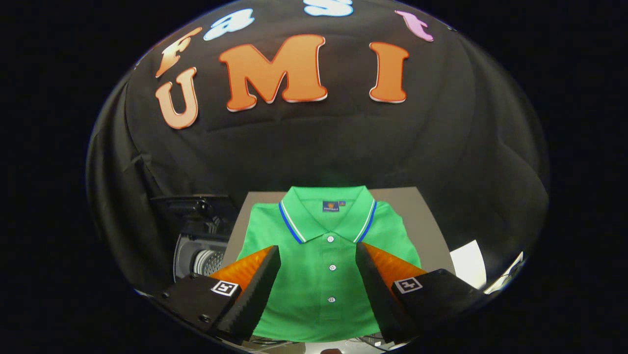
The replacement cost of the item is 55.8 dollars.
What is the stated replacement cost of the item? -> The stated replacement cost is 55.8 dollars.
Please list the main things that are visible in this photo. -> Green garment, grey board, colourful letters, black cloth, gripper jaws
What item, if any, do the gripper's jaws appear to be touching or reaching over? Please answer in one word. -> Shirt
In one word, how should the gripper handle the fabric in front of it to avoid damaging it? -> Gently
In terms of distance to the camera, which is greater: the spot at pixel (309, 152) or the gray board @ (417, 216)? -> the spot at pixel (309, 152)
